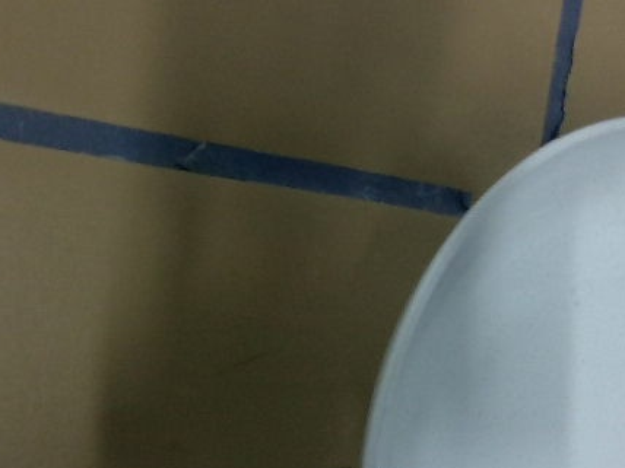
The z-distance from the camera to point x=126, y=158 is 7.8 inches.
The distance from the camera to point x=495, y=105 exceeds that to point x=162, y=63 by 2.0 inches.
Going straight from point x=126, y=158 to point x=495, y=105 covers 5.3 inches.
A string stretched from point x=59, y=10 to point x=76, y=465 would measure 5.1 inches.
